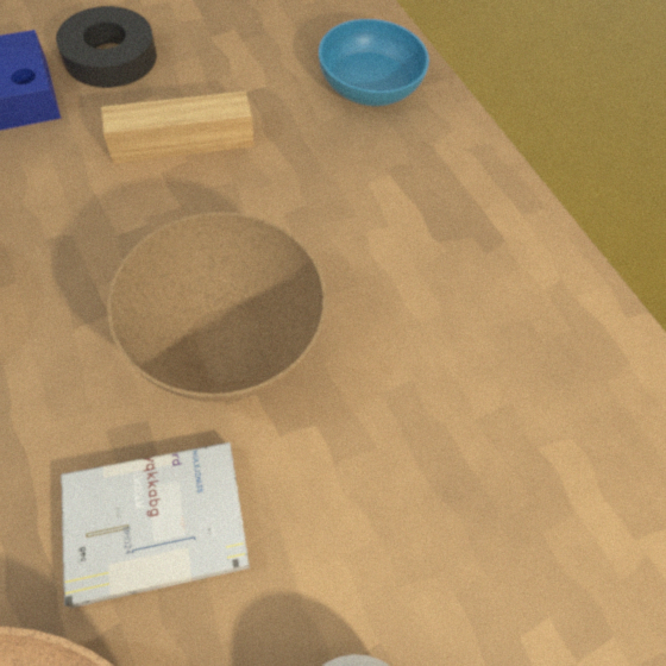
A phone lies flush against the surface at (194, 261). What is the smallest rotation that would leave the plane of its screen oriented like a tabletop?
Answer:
60 deg
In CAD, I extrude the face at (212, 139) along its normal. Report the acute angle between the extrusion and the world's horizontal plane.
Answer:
0 deg
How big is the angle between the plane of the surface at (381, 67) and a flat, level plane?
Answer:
0 deg
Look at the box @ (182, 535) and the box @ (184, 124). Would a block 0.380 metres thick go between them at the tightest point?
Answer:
No
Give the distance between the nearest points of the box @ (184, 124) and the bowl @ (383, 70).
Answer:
0.064 metres
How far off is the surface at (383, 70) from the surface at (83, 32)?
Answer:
0.234 metres
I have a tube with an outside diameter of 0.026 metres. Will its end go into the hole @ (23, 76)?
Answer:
No
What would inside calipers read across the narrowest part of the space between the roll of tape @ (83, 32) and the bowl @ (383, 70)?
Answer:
0.129 metres
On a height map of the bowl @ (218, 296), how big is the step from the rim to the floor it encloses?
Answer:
0.054 metres
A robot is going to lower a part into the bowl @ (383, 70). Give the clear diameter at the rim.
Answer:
0.081 metres
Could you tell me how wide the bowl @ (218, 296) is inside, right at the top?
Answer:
0.111 metres
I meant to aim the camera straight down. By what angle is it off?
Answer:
29 deg
